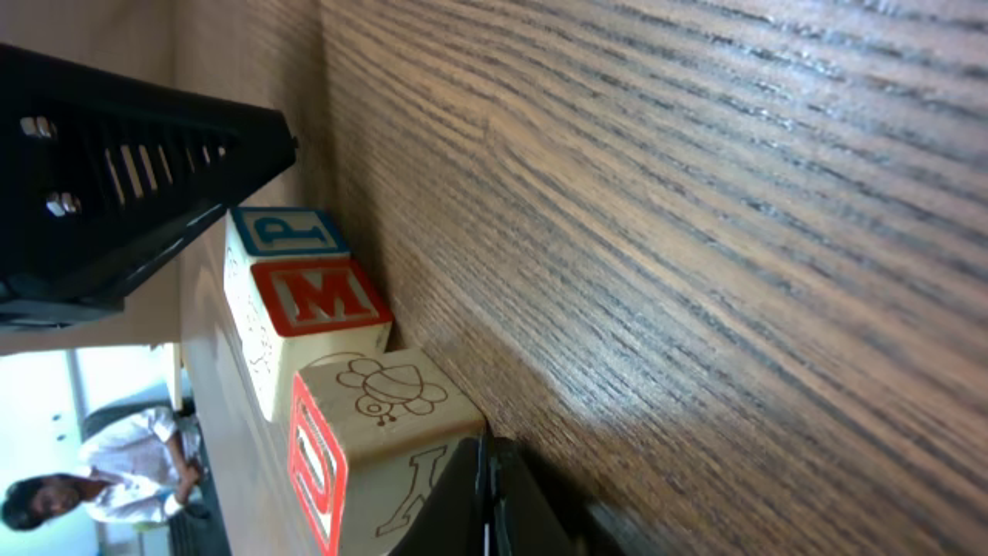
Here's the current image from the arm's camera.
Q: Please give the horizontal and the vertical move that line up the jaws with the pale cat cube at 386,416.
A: 2.0cm to the left / 0.6cm up
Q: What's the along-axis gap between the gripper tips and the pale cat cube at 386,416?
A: 0.6cm
